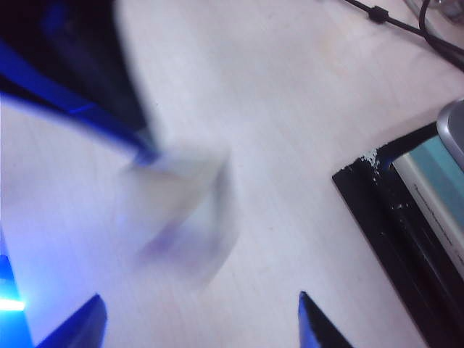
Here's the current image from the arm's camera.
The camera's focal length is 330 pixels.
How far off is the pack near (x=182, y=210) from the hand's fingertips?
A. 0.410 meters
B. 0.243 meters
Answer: B
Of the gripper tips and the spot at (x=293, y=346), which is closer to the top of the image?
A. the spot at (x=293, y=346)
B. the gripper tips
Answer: B
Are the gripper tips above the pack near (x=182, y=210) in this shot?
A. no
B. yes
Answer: A
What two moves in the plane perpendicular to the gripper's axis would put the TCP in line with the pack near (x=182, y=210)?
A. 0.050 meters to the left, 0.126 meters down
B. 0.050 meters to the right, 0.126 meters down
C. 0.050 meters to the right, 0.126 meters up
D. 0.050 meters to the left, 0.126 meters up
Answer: A
